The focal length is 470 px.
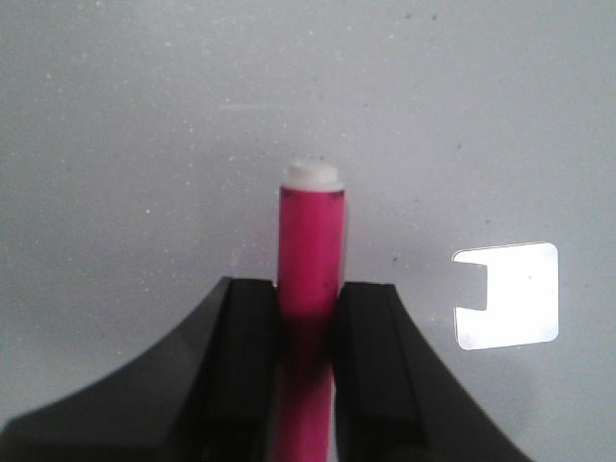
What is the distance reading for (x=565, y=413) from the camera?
0.14 m

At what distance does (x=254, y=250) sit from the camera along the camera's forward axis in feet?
0.42

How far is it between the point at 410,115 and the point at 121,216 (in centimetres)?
8.1

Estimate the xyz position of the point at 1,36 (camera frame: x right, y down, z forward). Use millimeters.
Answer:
(-76, -43, 118)

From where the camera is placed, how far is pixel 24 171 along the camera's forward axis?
0.405ft

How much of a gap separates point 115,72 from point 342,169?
6.3 cm

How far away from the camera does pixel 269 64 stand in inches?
4.74

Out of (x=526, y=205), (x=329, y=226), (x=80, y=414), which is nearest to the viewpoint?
(x=80, y=414)

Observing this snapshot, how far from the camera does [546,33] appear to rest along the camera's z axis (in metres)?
0.12

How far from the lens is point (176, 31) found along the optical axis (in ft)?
0.39

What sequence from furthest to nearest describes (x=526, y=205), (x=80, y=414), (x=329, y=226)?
1. (x=526, y=205)
2. (x=329, y=226)
3. (x=80, y=414)

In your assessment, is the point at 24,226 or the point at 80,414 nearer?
the point at 80,414

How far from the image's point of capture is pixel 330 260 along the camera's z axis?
0.358ft

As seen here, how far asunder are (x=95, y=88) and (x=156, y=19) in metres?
0.02

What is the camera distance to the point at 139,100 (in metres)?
0.12

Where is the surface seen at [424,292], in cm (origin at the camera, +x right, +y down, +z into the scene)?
(3.2, 2.3, 13.1)

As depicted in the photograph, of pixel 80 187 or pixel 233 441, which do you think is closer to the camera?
pixel 233 441

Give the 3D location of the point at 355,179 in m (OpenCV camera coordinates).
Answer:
(0.012, -0.008, 0.125)

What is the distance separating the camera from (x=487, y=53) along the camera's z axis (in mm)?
121

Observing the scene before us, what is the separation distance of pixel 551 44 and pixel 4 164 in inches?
5.66

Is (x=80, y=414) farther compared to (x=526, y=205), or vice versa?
(x=526, y=205)

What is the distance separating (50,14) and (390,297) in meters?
0.11
